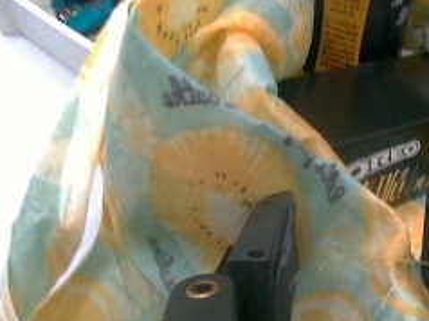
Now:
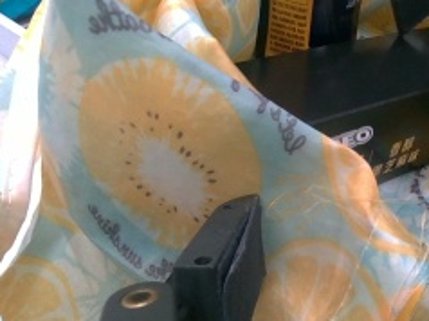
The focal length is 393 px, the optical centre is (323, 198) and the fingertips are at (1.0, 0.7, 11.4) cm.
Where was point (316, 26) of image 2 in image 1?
[366, 41]
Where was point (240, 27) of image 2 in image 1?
[293, 55]
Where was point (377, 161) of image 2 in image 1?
[420, 173]
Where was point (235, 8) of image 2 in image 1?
[289, 40]
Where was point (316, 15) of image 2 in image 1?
[367, 31]
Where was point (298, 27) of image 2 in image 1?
[349, 43]
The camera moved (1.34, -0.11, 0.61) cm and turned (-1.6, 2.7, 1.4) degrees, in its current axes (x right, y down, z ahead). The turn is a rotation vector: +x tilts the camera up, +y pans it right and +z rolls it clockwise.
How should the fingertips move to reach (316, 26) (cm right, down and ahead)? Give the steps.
In image 1: (366, 41)
Lens distortion: small
Without the rotation = (366, 41) rotated by (1.6, -2.7, -1.4) degrees = (344, 28)
Shift in x = 344 − 316 = 28 px
Pixels from centre = 344 − 323 = 21 px
Depth = (focal length × move right − pixels from centre × move ahead) / shift = (393 × 1.34 − 21 × 0.61) / 28 = (526.62 − 12.81) / 28 = 513.81 / 28 = 18.4 cm
Right of the camera = (x − centre x) × depth / focal length = (316 − 323) × 18.4 / 393 = -0.3 cm
Down from the camera = (y − centre y) × depth / focal length = (26 − 198) × 18.4 / 393 = -8.1 cm
Offset = (right, down, depth) − fingertips = (-0.3, -8.1, 18.4) − (1.0, 0.7, 11.4) = (-1.3, -8.8, 7.0) cm
Is that point where the fingertips would close? no
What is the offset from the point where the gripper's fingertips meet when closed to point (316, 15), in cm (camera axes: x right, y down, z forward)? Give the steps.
In image 1: (367, 31)
Lens distortion: small
Without the rotation = (367, 31) rotated by (1.6, -2.7, -1.4) degrees = (345, 18)
Shift in x = 345 − 316 = 29 px
Pixels from centre = 345 − 323 = 22 px
Depth = (focal length × move right − pixels from centre × move ahead) / shift = (393 × 1.34 − 22 × 0.61) / 29 = (526.62 − 13.42) / 29 = 513.2 / 29 = 17.7 cm
Right of the camera = (x − centre x) × depth / focal length = (316 − 323) × 17.7 / 393 = -0.3 cm
Down from the camera = (y − centre y) × depth / focal length = (15 − 198) × 17.7 / 393 = -8.2 cm
Offset = (right, down, depth) − fingertips = (-0.3, -8.2, 17.7) − (1.0, 0.7, 11.4) = (-1.3, -8.9, 6.3) cm
Is that point where the fingertips would close? no
